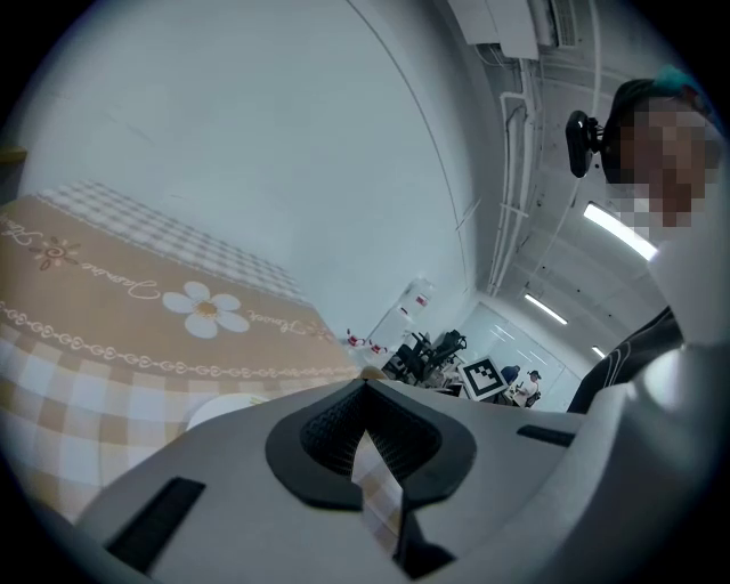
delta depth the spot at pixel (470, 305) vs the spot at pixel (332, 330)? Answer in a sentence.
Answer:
Along the optical axis, the spot at pixel (470, 305) is offset behind the spot at pixel (332, 330) by 2.78 meters.
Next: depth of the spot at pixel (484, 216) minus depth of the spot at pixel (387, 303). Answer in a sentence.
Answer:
The spot at pixel (484, 216) sits deeper in the scene than the spot at pixel (387, 303), by 0.34 meters.
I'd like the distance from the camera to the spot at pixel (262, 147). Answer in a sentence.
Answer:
In this image, the depth of the spot at pixel (262, 147) is roughly 0.54 meters.
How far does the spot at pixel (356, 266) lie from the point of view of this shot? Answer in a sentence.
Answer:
From the viewpoint of this photo, the spot at pixel (356, 266) is 1.28 meters away.
